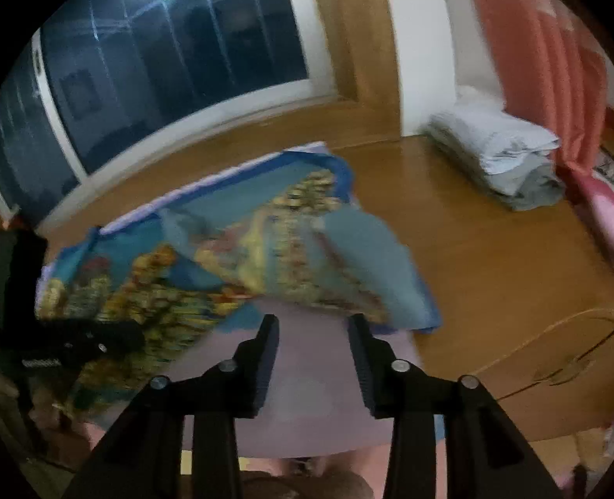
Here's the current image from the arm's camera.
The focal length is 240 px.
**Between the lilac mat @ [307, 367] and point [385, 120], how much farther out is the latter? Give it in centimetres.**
19.5 centimeters

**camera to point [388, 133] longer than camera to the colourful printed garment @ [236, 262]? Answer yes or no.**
yes

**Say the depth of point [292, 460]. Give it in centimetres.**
11.4 centimeters

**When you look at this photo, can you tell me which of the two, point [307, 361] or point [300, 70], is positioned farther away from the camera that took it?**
point [300, 70]

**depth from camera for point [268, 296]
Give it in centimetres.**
20.7 centimeters

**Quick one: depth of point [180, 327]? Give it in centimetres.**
19.8 centimeters

